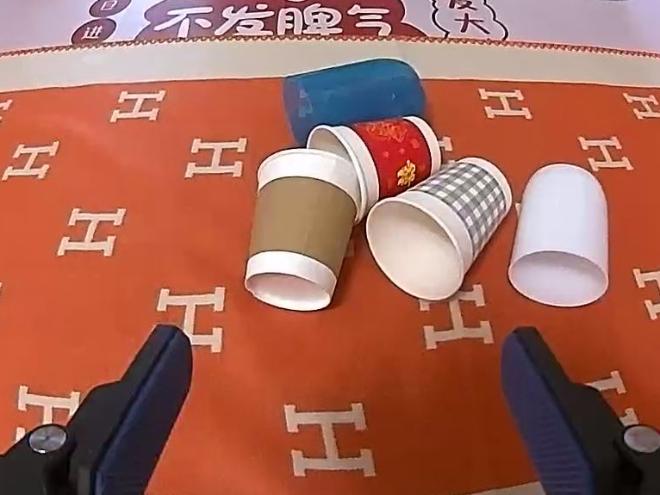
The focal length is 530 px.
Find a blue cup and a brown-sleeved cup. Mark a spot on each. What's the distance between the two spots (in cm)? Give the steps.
Blue cup: at (353, 94), depth ≈ 40.4 cm
Brown-sleeved cup: at (295, 232), depth ≈ 31.1 cm
Difference across the image ≈ 10.4 cm
Depth difference = 40.4 − 31.1 = 9.3 cm
Straight-line distance = √(difference across the image² + depth difference²) = √(10.4² + 9.3²) = 14.0 cm
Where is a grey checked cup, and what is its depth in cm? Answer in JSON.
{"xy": [438, 223], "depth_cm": 30.4}
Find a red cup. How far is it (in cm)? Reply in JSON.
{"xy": [387, 159], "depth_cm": 35.7}
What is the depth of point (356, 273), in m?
0.36
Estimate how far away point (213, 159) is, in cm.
42.6
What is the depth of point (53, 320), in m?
0.31
